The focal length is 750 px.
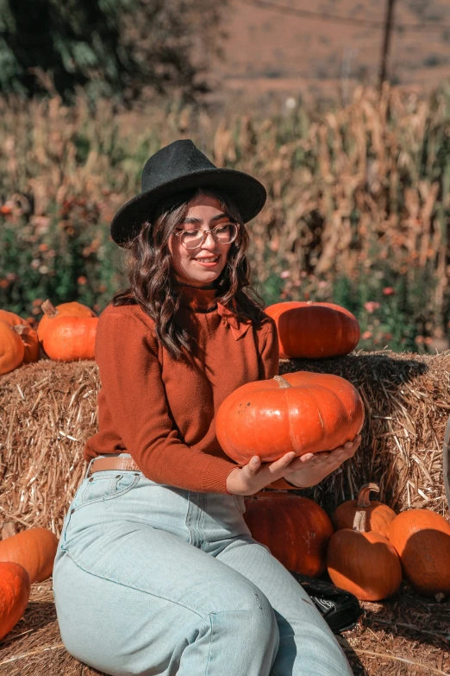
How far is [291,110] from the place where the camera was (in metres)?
9.63

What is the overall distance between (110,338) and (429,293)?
4.49 metres

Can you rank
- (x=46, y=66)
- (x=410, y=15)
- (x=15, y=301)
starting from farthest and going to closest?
(x=410, y=15), (x=46, y=66), (x=15, y=301)

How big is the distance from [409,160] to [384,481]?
16.2 ft

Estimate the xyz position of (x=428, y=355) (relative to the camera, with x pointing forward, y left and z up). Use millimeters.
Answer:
(3908, -1065, -90)

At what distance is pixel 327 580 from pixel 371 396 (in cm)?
89

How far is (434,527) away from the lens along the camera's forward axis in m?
3.28

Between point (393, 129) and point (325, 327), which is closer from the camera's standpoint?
point (325, 327)

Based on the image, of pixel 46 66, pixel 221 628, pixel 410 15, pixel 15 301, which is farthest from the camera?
pixel 410 15

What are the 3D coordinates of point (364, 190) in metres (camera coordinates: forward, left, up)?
(7.98, -1.49, 1.58)

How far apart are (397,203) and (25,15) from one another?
13.0 meters

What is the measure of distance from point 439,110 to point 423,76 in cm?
4280

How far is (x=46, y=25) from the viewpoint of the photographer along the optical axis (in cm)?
1775

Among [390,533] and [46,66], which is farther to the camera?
[46,66]

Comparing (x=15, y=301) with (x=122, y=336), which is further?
(x=15, y=301)

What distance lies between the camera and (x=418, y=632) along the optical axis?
9.44 ft

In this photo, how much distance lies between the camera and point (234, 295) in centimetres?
287

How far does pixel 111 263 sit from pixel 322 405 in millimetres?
4984

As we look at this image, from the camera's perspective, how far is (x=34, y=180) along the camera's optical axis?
8516 millimetres

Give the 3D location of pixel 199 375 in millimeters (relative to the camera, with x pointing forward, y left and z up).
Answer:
(2615, 89, -130)

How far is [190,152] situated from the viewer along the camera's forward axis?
8.78 feet

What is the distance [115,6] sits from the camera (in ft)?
58.0

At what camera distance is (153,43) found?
71.8 ft
